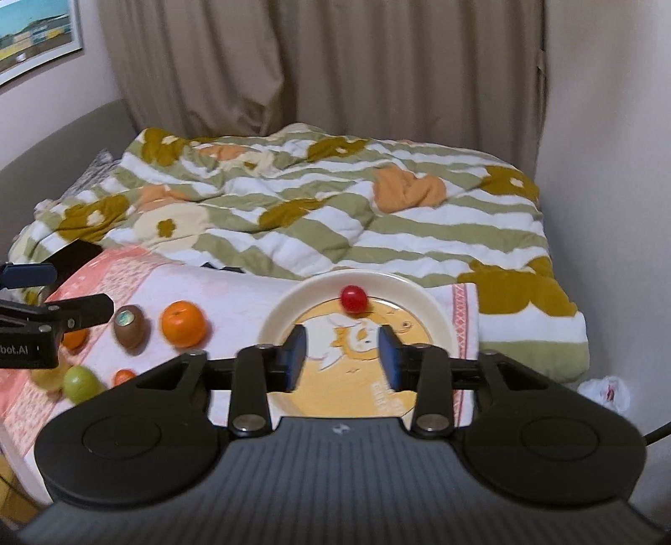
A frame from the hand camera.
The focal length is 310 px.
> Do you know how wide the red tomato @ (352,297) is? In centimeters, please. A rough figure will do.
3
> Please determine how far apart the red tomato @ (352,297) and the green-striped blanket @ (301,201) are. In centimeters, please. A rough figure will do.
59
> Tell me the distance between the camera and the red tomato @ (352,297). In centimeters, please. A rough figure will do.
34
